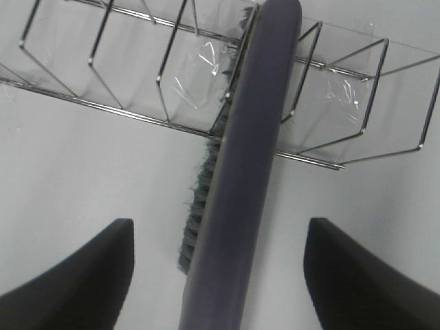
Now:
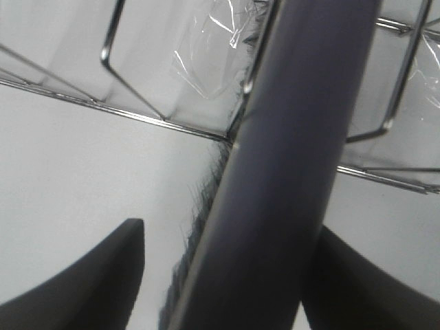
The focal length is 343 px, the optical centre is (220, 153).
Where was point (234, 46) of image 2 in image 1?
[214, 74]
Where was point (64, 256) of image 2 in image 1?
[96, 216]
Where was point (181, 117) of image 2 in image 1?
[178, 121]
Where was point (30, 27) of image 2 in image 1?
[76, 59]
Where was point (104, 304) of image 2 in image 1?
on the gripper
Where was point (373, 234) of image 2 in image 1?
[306, 197]
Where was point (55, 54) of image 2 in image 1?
[93, 77]
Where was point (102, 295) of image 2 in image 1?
on the gripper
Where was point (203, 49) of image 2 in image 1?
[194, 76]
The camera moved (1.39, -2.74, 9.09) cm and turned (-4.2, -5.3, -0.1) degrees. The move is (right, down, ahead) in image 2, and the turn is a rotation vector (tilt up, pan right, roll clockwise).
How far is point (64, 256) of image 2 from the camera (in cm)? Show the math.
In image 1: (96, 216)
Lens distortion: small
Corrected for the turn = (96, 216) rotated by (4.2, 5.3, 0.1) degrees = (132, 189)
Disparity in x = 132 - 64 = 68 px
Pixels from centre = 132 - 220 = -88 px
Depth = (focal length * move right - pixels from centre * move ahead) / disparity = (343 * 1.39 - (-88) * 9.09) / 68 = (476.77 - (-799.92)) / 68 = 1276.69 / 68 = 18.8 cm
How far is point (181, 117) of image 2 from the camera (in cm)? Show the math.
In image 1: (178, 121)
Lens distortion: small
Corrected for the turn = (178, 121) rotated by (4.2, 5.3, 0.1) degrees = (210, 96)
Disparity in x = 210 - 181 = 29 px
Pixels from centre = 210 - 220 = -10 px
Depth = (focal length * move right - pixels from centre * move ahead) / disparity = (343 * 1.39 - (-10) * 9.09) / 29 = (476.77 - (-90.9)) / 29 = 567.67 / 29 = 19.6 cm
